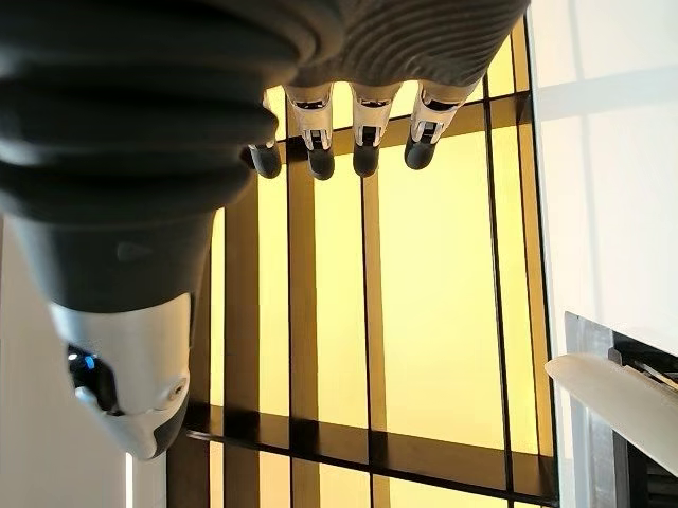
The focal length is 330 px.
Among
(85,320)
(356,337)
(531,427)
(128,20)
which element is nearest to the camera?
(128,20)

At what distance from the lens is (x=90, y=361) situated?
6.6cm

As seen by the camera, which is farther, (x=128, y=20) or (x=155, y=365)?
(x=155, y=365)

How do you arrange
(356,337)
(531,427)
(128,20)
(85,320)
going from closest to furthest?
(128,20), (85,320), (531,427), (356,337)

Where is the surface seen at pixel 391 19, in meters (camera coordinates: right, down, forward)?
(0.013, -0.049, 0.066)

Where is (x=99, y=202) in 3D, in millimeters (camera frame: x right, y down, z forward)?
(-33, -10, 49)

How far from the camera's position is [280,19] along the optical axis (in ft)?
0.159

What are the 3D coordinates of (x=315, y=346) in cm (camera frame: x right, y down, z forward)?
(-2.2, 20.9, 91.3)

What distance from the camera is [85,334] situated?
6.2 centimetres

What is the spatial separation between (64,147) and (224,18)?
0.028 metres

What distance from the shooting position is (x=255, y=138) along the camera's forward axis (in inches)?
2.31

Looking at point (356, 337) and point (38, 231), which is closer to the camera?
point (38, 231)

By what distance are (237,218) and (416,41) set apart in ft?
2.961

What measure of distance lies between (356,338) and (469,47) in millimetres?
827

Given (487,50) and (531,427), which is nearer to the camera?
(487,50)

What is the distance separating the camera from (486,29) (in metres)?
0.069

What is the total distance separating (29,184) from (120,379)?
0.040 m

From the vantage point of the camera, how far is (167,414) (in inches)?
3.10

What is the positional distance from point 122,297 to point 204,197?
2.3cm

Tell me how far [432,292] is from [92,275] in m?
0.811

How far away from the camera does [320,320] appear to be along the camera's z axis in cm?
90.5

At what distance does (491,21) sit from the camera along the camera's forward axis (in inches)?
2.68

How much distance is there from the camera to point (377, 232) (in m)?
0.856
